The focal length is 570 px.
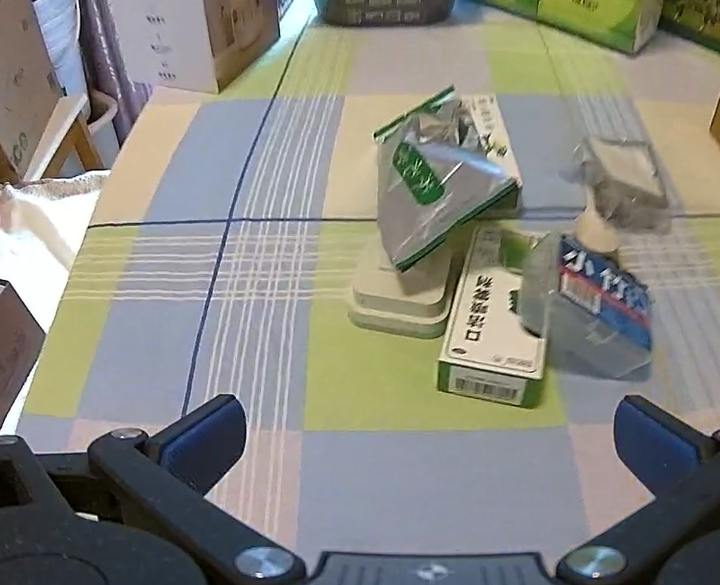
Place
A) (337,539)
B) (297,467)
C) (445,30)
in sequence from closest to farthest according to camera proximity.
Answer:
(337,539) < (297,467) < (445,30)

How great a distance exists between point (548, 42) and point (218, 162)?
1.315ft

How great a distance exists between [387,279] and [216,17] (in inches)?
13.06

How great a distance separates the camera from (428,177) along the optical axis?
1.101 ft

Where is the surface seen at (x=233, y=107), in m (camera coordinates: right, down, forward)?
(-0.127, -0.178, 0.523)

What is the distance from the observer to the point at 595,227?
384mm

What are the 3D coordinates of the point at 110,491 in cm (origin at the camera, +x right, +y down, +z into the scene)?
(-4.3, 3.4, 8.6)

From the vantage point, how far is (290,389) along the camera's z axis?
32.7 cm

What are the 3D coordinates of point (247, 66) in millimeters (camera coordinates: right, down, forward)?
(-126, -241, 571)

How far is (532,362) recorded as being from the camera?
0.954 feet

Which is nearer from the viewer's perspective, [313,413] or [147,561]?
[147,561]

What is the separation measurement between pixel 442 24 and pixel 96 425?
0.565 meters

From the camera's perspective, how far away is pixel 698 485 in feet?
0.236

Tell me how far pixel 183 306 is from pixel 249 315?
0.049m

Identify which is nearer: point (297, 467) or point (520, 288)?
point (297, 467)

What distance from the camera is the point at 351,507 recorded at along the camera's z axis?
277 mm

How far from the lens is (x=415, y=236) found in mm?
321

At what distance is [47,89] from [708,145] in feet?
4.502

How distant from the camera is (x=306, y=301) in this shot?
0.369 m

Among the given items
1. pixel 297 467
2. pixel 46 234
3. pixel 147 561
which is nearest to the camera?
pixel 147 561

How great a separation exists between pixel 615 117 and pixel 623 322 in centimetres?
28.7

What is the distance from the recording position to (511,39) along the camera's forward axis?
590 millimetres

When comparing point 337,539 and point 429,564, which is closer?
point 429,564
